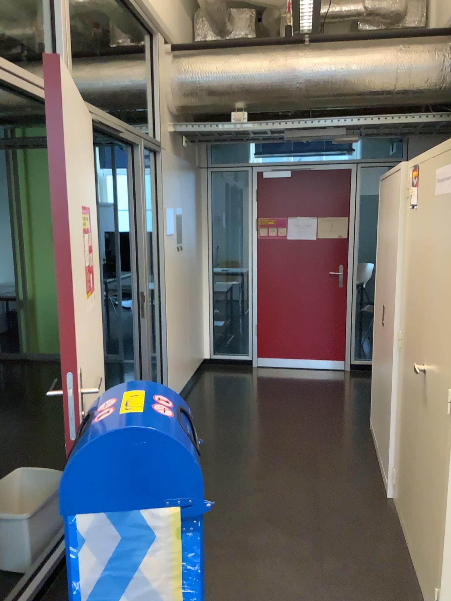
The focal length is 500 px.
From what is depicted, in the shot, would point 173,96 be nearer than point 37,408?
No

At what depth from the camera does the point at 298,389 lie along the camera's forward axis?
4.80m

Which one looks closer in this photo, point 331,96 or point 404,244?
point 404,244

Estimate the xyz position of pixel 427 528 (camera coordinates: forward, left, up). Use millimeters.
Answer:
(2045, -826, -954)

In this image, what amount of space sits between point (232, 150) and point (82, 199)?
325 cm

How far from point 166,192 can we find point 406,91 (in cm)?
196

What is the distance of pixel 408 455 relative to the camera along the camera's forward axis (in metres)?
2.41

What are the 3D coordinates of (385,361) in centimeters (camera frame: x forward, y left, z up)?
(326, -104, -44)

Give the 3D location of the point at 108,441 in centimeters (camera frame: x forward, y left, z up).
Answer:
(129, 30, -38)

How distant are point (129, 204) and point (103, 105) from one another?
42.9 inches

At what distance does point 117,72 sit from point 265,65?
1171 millimetres

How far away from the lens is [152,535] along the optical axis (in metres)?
1.34

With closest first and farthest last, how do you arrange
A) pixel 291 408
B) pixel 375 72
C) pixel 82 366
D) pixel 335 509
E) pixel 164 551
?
pixel 164 551
pixel 82 366
pixel 335 509
pixel 375 72
pixel 291 408

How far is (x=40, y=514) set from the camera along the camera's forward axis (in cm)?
234

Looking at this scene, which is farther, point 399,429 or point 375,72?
point 375,72

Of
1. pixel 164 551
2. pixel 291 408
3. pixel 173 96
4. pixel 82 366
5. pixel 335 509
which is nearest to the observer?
pixel 164 551

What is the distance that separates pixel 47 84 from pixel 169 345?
8.14 ft

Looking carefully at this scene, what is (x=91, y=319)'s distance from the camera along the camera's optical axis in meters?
2.01

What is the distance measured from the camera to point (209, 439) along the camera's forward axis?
3646 mm

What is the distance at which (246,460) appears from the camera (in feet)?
11.0

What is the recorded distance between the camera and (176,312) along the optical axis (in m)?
4.23

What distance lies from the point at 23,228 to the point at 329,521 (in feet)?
7.01

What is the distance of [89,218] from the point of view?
210 centimetres
